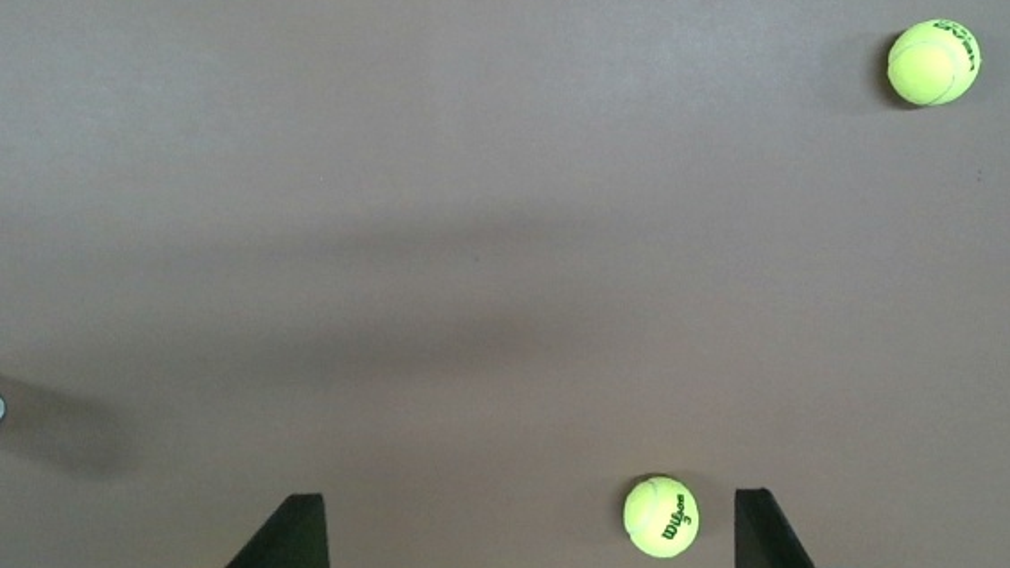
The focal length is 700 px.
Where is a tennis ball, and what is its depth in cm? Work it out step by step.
Position in the image: (933, 58)
Edges: (934, 20), (934, 104)
Span in pixels = 104 - 20 = 84 px
Real span ~ 6.5 cm
Distance from the camera = focal length * real span / span in pixels = 700 * 6.5 / 84 = 54.2 cm
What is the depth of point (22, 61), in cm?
60.2
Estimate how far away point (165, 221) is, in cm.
62.6
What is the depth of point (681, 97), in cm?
59.6
